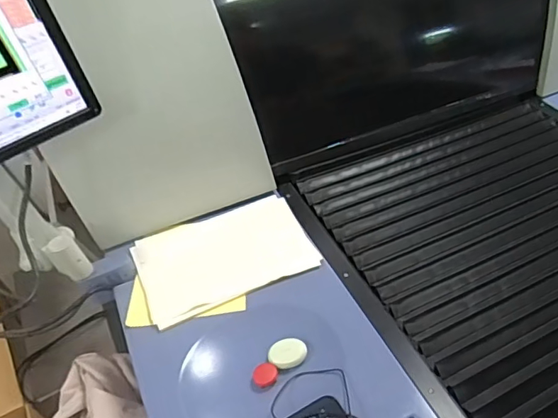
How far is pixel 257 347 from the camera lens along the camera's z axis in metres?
0.787

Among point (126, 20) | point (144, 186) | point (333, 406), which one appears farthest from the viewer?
point (144, 186)

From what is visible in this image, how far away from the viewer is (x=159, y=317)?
85.2 cm

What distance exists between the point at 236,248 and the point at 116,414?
356 mm

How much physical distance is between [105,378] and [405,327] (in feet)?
1.949

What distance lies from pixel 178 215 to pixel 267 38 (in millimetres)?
1394

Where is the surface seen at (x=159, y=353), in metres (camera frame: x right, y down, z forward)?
(-0.185, 0.239, 0.792)

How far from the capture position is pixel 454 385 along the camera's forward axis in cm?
65.6

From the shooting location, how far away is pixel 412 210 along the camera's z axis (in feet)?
3.255

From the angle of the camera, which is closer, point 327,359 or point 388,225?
point 327,359

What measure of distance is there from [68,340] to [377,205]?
1002 millimetres

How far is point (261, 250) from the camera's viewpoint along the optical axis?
947mm

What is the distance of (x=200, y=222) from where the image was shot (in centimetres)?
104.0

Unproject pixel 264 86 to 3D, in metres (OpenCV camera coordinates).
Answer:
(-0.038, -0.539, 2.271)

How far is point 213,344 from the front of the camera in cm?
79.7

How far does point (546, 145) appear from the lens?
3.490 ft

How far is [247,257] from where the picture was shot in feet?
3.089

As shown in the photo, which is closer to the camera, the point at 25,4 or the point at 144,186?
the point at 25,4

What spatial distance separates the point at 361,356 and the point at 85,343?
1001 mm

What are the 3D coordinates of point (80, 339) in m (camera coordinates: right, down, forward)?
(-0.551, 0.387, 1.463)

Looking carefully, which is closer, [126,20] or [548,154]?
[126,20]

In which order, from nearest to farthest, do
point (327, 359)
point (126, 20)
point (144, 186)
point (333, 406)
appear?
point (333, 406)
point (327, 359)
point (126, 20)
point (144, 186)

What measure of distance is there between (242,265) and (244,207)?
164 mm
